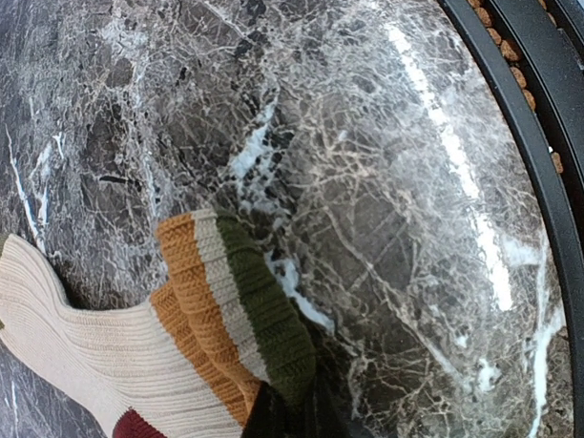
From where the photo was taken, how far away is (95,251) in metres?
0.13

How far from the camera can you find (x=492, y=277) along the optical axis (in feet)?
0.28

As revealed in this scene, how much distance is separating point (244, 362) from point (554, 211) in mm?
104

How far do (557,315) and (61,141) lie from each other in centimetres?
22.3

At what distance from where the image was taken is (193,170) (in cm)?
11.3

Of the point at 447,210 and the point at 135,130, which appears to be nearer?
the point at 447,210

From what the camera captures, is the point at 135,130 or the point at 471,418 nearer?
the point at 471,418

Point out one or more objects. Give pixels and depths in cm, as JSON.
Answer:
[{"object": "striped cuff", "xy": [239, 310], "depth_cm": 8.2}]

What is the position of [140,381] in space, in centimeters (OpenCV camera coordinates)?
(-6.0, 6.5, 11.1)

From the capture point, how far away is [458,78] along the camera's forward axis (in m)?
0.09

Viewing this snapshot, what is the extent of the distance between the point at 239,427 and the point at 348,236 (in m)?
0.08

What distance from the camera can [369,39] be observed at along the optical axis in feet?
0.31

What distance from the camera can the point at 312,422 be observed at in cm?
6.6

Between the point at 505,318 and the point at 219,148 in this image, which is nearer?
the point at 505,318

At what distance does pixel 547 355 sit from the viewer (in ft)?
0.26

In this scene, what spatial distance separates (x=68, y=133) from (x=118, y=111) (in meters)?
0.04

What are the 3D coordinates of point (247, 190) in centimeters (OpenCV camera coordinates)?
(-1.5, -0.9, 10.7)

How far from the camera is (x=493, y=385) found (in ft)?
0.28
